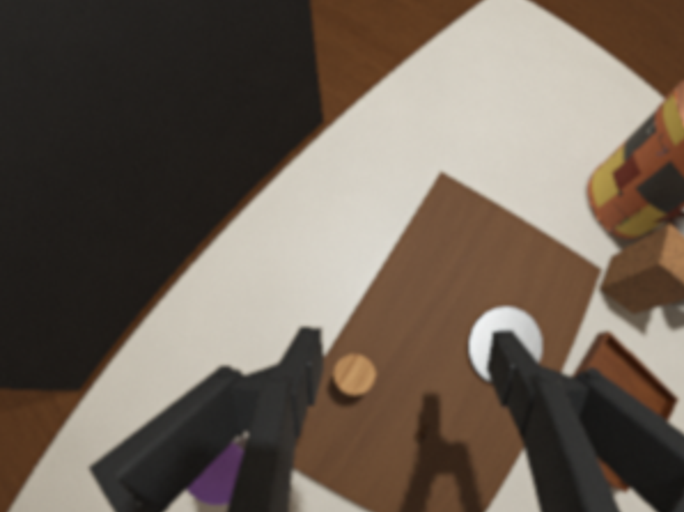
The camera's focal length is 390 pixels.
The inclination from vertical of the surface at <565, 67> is 90 deg.
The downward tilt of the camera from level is 73 deg.
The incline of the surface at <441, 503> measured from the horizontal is 0 deg.
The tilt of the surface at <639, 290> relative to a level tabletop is 90 deg.
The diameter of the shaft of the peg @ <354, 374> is 2 cm.
